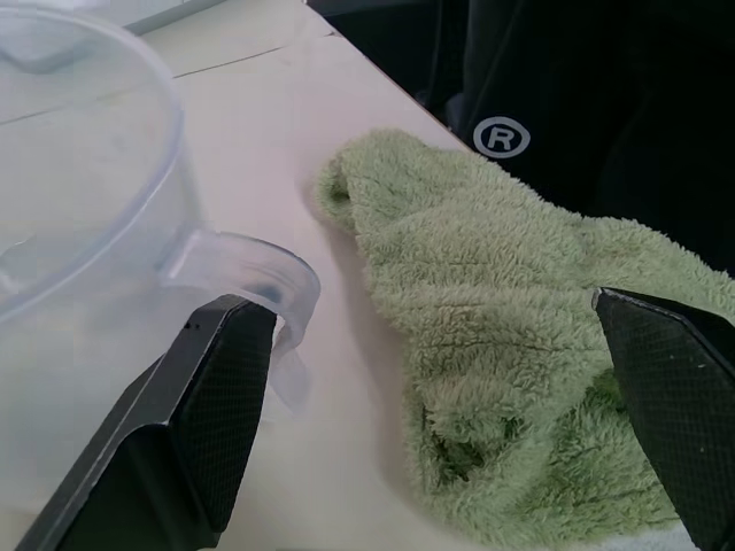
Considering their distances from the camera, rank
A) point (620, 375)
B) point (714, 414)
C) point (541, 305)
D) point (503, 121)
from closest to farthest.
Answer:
point (714, 414)
point (620, 375)
point (541, 305)
point (503, 121)

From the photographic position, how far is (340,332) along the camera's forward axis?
6.87 inches

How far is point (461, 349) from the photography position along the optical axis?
130 millimetres

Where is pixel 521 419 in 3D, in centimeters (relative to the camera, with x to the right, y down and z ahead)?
(4.2, 3.9, 12.0)

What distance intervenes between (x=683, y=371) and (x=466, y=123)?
1.215 ft

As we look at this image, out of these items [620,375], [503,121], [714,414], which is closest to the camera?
[714,414]

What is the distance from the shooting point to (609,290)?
0.312ft

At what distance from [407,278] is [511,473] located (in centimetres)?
6.7

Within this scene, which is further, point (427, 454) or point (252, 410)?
point (427, 454)

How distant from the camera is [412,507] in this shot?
0.443ft

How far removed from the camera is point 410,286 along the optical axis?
151mm

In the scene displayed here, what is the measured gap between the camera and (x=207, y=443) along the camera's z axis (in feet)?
0.212

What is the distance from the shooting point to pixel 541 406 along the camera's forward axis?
116 mm

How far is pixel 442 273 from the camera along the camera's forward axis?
0.151m

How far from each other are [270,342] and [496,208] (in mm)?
109

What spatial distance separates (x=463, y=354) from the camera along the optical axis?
130 millimetres

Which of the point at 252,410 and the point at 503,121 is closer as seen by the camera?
the point at 252,410

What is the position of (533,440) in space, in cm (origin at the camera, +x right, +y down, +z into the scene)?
(4.7, 4.6, 12.5)

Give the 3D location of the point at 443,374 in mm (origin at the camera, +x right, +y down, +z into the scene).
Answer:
(23, 29, 133)

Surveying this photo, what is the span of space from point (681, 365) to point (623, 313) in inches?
0.74

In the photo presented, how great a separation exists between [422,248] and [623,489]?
0.092 m
